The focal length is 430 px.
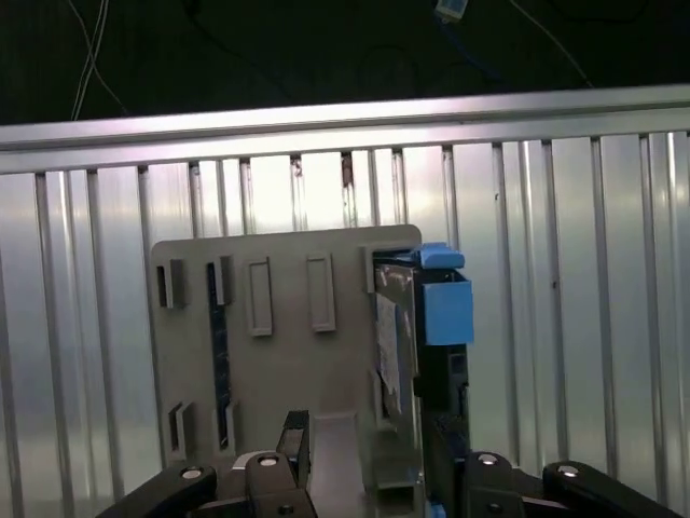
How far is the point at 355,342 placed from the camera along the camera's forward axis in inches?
12.89

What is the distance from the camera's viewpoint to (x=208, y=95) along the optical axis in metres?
1.166

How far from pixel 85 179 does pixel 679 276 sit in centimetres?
47.8

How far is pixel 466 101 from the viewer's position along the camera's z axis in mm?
335

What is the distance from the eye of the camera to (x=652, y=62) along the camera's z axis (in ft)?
3.898

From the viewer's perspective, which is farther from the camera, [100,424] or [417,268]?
[100,424]

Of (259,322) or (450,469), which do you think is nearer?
(450,469)

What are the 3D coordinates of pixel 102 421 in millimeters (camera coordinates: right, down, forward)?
(-189, 125, 335)

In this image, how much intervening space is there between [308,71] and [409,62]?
276 mm

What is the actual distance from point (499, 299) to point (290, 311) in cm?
16.5

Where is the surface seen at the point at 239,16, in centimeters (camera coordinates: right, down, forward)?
(-28.0, -67.4, 115.8)

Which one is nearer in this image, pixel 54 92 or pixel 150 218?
pixel 150 218

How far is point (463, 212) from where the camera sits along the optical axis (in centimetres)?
33.8

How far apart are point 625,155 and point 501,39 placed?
3.308 ft

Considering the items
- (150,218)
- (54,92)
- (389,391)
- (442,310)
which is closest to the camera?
(442,310)

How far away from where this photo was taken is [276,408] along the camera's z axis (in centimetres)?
32.9

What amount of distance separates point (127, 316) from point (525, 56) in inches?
48.82

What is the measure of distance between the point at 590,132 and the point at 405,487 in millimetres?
308

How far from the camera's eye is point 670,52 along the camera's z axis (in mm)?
1189

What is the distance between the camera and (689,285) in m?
0.341

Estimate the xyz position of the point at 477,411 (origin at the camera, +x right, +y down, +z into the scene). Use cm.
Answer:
(10.7, 11.8, 33.9)

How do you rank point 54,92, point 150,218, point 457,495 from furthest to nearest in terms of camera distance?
point 54,92 > point 150,218 > point 457,495

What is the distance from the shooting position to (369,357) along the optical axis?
32.8 centimetres
